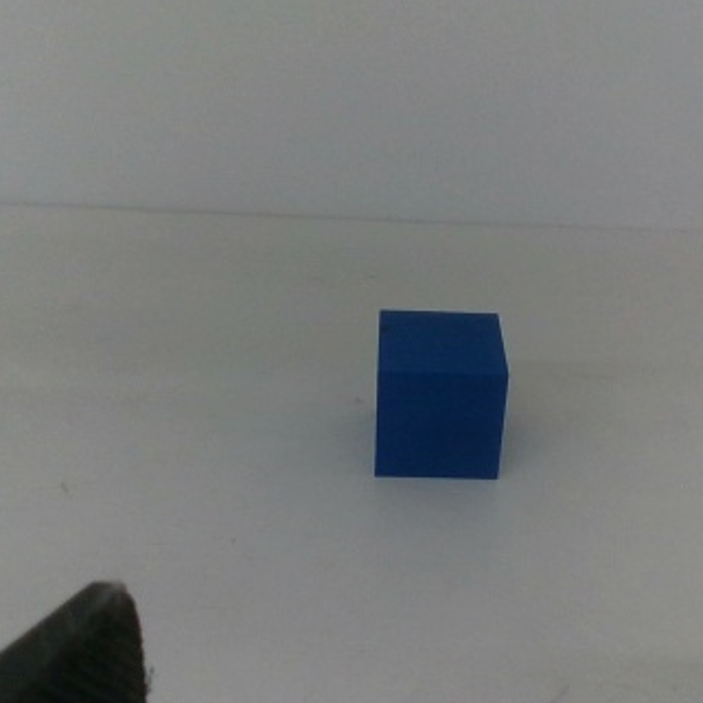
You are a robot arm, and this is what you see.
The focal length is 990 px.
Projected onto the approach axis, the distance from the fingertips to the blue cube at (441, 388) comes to 255 millimeters.
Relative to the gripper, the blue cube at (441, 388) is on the right.
